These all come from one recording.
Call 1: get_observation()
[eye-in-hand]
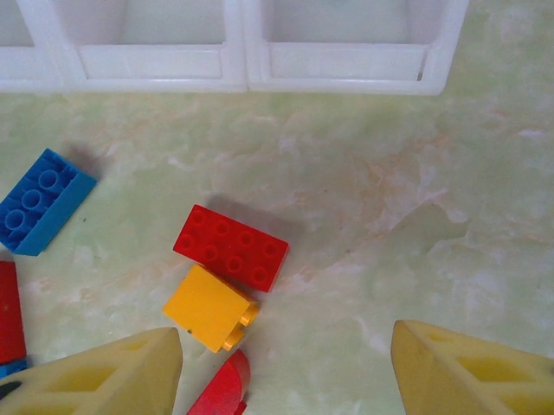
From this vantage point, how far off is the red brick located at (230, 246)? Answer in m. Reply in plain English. The red brick located at (230, 246) appears at a camera distance of 0.200 metres.
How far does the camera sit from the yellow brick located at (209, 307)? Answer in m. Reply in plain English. The z-distance from the camera to the yellow brick located at (209, 307) is 0.182 metres.
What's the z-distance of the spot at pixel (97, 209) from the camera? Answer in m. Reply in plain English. In camera coordinates, the spot at pixel (97, 209) has a depth of 0.234 metres.
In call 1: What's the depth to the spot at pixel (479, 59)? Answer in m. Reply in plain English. The distance from the camera to the spot at pixel (479, 59) is 0.238 metres.
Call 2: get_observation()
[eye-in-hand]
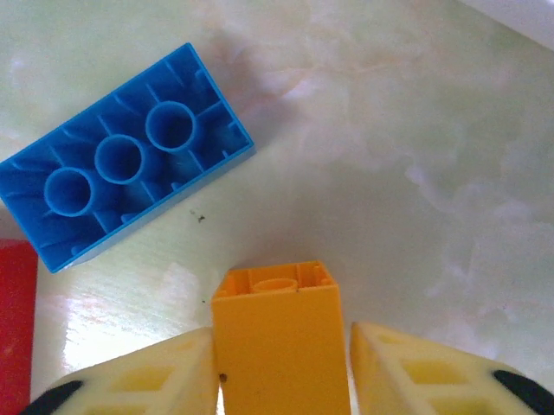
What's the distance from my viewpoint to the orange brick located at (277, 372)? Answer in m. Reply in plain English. From the viewpoint of this photo, the orange brick located at (277, 372) is 0.080 metres away.
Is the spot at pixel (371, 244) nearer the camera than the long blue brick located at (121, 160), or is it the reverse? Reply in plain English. Between the spot at pixel (371, 244) and the long blue brick located at (121, 160), the lens is nearest to the long blue brick located at (121, 160).
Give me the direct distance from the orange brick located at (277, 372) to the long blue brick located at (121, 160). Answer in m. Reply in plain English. The orange brick located at (277, 372) and the long blue brick located at (121, 160) sit about 0.069 metres from each other.
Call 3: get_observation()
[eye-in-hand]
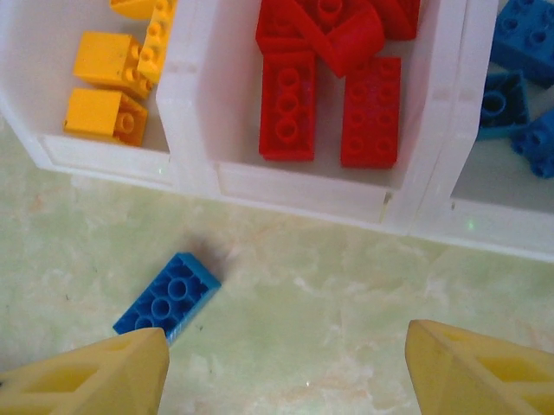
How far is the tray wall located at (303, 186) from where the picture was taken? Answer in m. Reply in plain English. Seen from the camera, the tray wall located at (303, 186) lies at a depth of 0.178 metres.
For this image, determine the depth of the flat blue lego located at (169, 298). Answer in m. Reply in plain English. From the viewpoint of this photo, the flat blue lego located at (169, 298) is 0.210 metres away.
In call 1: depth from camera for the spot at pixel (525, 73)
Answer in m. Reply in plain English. The spot at pixel (525, 73) is at a depth of 0.233 metres.
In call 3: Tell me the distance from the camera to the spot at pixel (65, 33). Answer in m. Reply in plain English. Measured from the camera, the spot at pixel (65, 33) is 0.219 metres away.
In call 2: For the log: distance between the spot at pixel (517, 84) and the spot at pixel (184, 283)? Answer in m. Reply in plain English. The spot at pixel (517, 84) and the spot at pixel (184, 283) sit about 0.130 metres from each other.
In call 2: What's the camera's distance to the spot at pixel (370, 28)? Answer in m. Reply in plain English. Measured from the camera, the spot at pixel (370, 28) is 0.111 metres away.
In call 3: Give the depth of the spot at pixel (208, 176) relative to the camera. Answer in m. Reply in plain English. The depth at the spot at pixel (208, 176) is 0.188 metres.
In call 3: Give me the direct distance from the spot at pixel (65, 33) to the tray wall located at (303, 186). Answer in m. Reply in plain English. The spot at pixel (65, 33) and the tray wall located at (303, 186) sit about 0.189 metres from each other.
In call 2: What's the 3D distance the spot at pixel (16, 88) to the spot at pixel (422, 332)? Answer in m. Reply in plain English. The direct distance between the spot at pixel (16, 88) and the spot at pixel (422, 332) works out to 0.159 metres.
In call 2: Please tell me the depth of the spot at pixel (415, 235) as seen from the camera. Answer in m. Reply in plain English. The estimated depth of the spot at pixel (415, 235) from the camera is 0.114 metres.
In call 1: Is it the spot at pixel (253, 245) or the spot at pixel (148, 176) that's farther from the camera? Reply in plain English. Between the spot at pixel (253, 245) and the spot at pixel (148, 176), the object deeper in the scene is the spot at pixel (148, 176).
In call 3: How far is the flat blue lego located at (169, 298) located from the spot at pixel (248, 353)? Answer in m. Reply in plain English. A string stretched from the flat blue lego located at (169, 298) to the spot at pixel (248, 353) would measure 0.062 metres.
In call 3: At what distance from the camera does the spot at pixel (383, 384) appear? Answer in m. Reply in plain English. The depth of the spot at pixel (383, 384) is 0.199 metres.
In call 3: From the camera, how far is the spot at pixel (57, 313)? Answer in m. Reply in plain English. From the lens, the spot at pixel (57, 313) is about 0.246 metres away.
